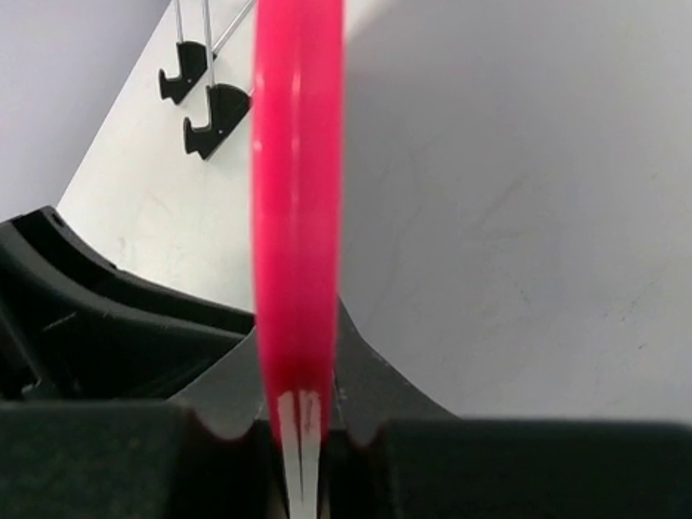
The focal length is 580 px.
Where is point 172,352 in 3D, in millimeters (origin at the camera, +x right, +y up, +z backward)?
(-61, -32, -198)

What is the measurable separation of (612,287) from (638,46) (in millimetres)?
119

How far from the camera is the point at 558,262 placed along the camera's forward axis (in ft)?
0.814

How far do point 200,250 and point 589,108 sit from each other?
0.297 metres

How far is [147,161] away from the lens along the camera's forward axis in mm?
612

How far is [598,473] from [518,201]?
0.254m

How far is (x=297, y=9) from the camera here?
0.060 meters

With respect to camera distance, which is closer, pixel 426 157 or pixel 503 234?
pixel 503 234

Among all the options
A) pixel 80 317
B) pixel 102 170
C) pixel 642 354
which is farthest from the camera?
pixel 102 170

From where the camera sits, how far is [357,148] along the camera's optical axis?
1.227ft

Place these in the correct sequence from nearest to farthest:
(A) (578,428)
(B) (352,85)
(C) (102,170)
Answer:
(A) (578,428) < (B) (352,85) < (C) (102,170)

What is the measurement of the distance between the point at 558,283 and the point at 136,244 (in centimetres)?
41.3

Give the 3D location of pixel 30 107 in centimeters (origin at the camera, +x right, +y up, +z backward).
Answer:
(-44.5, 21.5, -77.4)

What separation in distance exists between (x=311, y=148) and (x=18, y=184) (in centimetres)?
85.8

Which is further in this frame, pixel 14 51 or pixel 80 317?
pixel 14 51

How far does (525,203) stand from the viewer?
27.1cm

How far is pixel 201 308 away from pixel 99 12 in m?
0.759

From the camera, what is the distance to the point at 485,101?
12.41 inches

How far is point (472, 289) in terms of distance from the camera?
27.0cm

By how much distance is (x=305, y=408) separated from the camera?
0.072m

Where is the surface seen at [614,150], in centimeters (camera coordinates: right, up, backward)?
(11.5, 4.7, -25.3)

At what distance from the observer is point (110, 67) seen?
2.754 ft

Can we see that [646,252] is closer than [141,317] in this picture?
No
